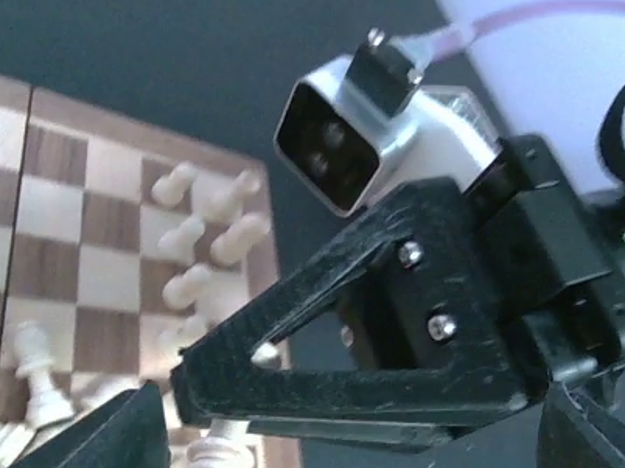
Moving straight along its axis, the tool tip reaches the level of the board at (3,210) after 16.8 cm.
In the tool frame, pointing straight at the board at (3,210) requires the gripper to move down.
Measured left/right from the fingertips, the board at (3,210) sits 15.6 cm to the left.
